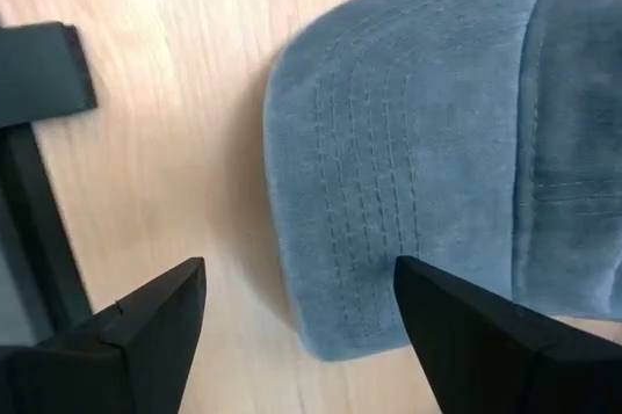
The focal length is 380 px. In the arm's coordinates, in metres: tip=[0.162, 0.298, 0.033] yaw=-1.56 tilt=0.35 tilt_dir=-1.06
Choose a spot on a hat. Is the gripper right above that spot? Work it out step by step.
Hat: pixel (449, 99)
Going straight down, the gripper lands at: (286, 261)
Offset right in the image: about 0.045 m
Offset up in the image: about 0.050 m
Image right, in the arm's axes = (cos(yaw), sin(yaw)) = (cos(-1.56), sin(-1.56)) = (0.011, -1.000)
Image up, in the arm's axes = (-sin(yaw), cos(yaw)) = (1.000, 0.011)
Move = offset right * image right + offset up * image up = 0.045 * (0.011, -1.000) + 0.050 * (1.000, 0.011) = (0.050, -0.044) m
Goal = tip + move = (0.162, 0.298) + (0.050, -0.044) = (0.212, 0.254) m
Distance to move = sqrt(0.050^2 + (-0.044)^2) = 0.067 m
Lined up (within 0.02 m)? 0.067 >= 0.02, so no
